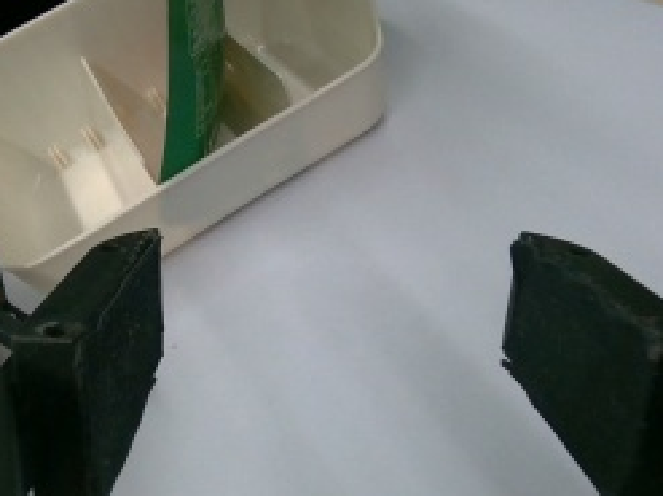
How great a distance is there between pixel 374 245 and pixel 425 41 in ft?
0.54

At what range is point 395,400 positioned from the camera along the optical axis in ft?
0.79

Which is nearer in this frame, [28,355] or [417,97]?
[28,355]

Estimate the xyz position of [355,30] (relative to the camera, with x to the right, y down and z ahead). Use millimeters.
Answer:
(14, -127, 339)

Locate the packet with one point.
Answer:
(189,41)

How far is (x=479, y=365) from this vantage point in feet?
0.79

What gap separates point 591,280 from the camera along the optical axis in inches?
3.32

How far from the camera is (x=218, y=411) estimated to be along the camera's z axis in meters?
0.26

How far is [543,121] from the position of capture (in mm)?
312

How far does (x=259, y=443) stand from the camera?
0.24 meters

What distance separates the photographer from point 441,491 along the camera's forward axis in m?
0.22

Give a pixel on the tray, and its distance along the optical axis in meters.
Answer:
[301,105], 0.286 meters

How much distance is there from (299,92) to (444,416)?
228mm

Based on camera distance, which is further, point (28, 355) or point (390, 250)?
point (390, 250)

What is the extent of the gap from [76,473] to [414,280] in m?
0.21

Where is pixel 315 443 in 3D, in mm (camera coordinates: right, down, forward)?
(-7, 78, 237)

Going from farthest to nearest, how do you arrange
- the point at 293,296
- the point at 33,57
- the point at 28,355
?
the point at 33,57 > the point at 293,296 > the point at 28,355

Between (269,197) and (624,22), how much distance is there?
22.9 centimetres

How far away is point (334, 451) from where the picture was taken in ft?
0.77
